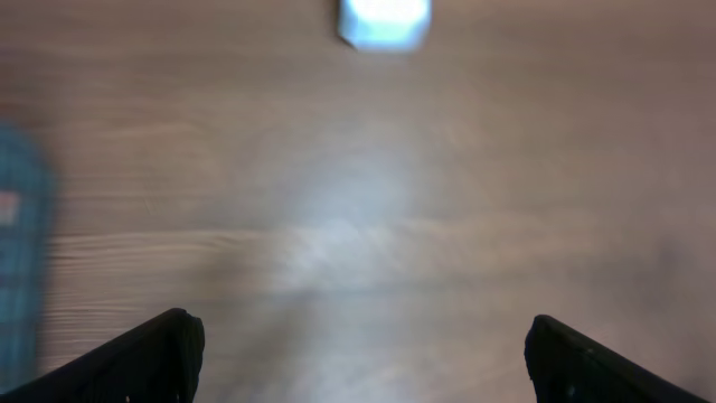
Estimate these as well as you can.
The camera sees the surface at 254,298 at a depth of 39.1 cm.
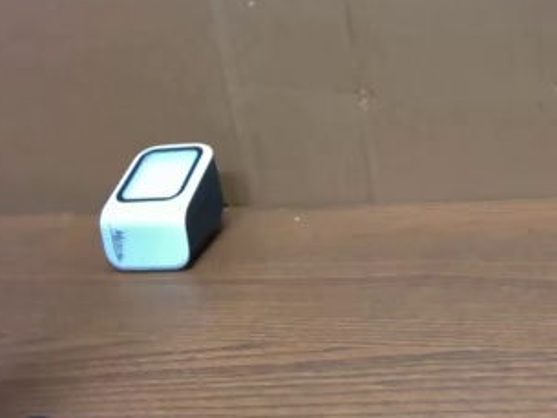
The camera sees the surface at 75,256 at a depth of 66.6 cm.
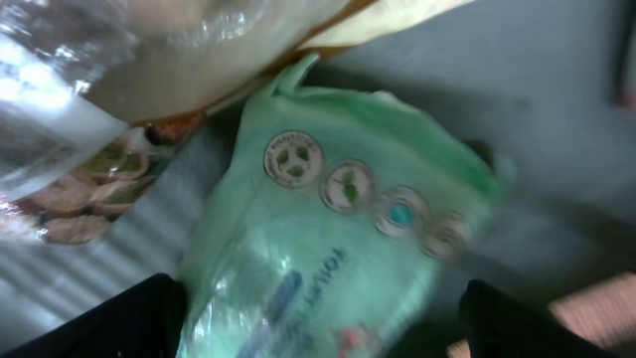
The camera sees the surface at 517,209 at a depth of 9.7 cm.
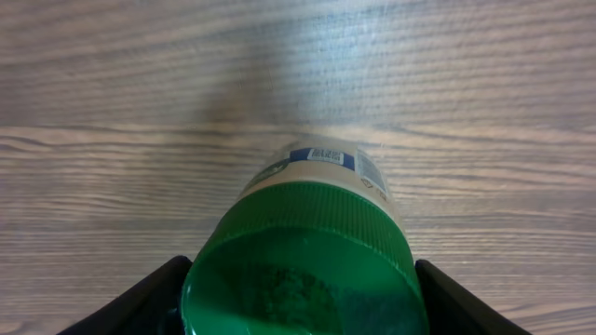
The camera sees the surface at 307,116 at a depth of 21.6 cm.
